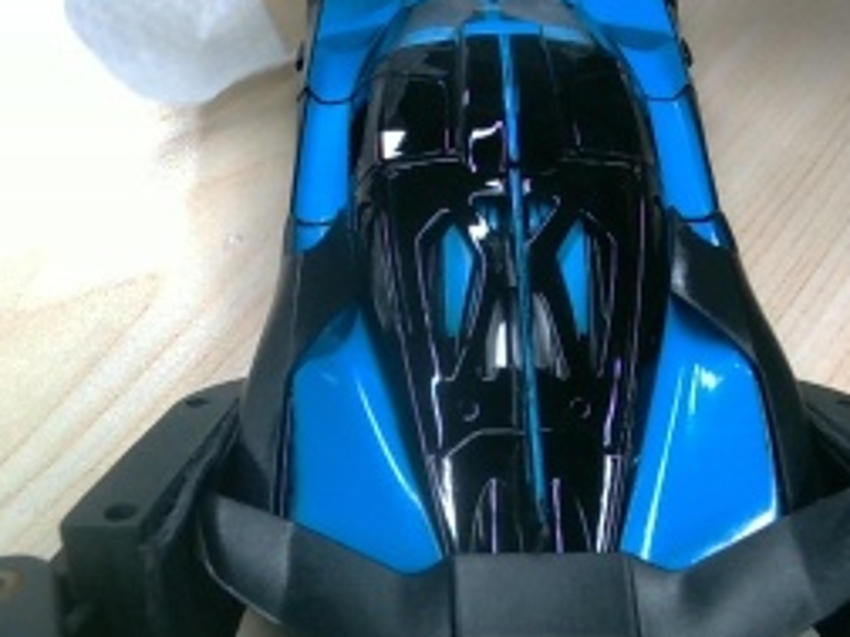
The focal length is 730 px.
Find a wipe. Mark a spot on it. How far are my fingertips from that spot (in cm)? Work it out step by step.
Where the fingertips would meet: at (504, 429), depth ≈ 11.4 cm
Wipe: at (177, 38), depth ≈ 14.1 cm
Forward = object depth − fingertip depth = 14.1 − 11.4 = 2.7 cm
Right of the fingertips ≈ -6.1 cm
Down from the fingertips ≈ -7.4 cm
Total distance = √(forward² + right² + down²) = √(2.7² + (-6.1)² + (-7.4)²) = 10.0 cm
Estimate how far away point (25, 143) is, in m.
0.144
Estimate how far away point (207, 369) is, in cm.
11.8
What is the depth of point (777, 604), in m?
0.060
